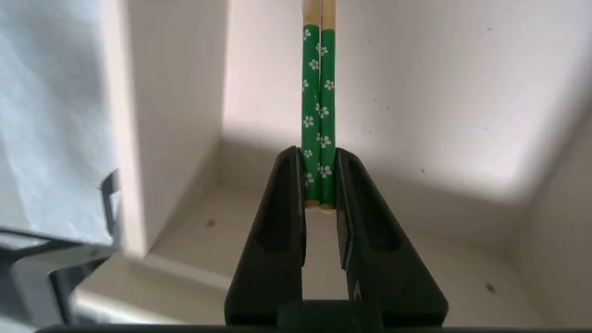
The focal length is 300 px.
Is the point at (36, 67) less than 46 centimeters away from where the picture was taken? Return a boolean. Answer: false
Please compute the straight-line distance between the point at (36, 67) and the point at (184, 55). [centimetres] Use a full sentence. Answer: The vector from the point at (36, 67) to the point at (184, 55) has a length of 88.6 centimeters.
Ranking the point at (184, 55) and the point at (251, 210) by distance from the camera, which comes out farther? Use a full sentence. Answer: In terms of distance to the camera, between the point at (184, 55) and the point at (251, 210) the larger belongs to the point at (251, 210).
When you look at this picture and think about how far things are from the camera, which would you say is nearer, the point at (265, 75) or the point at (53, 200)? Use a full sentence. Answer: Out of the point at (265, 75) and the point at (53, 200), closest to the camera is the point at (265, 75).
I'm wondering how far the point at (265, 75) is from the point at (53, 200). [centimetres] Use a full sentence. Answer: The estimated distance from the point at (265, 75) to the point at (53, 200) is 115.5 centimeters.
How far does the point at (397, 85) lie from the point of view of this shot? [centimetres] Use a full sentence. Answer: The photo places the point at (397, 85) at a depth of 26.6 centimeters.
